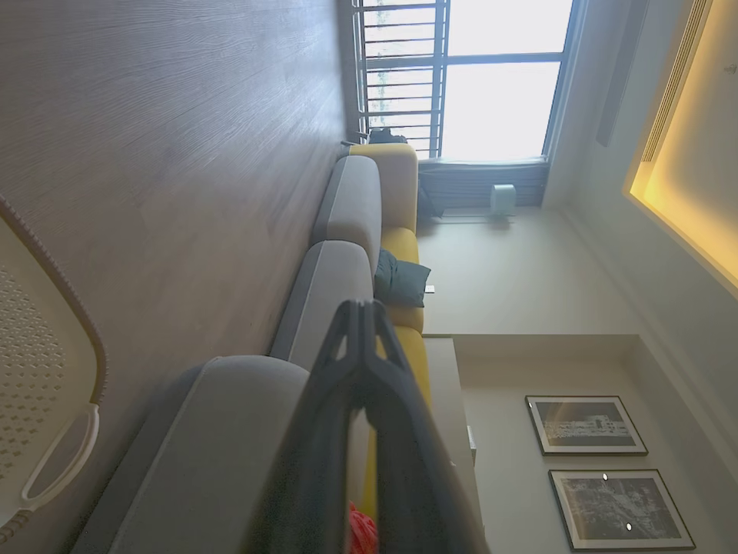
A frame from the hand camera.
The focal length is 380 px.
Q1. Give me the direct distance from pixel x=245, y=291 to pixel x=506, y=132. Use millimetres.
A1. 3160 millimetres

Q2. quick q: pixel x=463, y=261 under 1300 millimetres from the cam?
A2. no

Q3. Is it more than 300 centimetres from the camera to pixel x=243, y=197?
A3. no

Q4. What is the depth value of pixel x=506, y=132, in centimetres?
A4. 348 centimetres

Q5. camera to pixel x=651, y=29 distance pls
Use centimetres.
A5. 246 centimetres

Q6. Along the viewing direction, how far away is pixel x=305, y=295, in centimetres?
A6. 151 centimetres

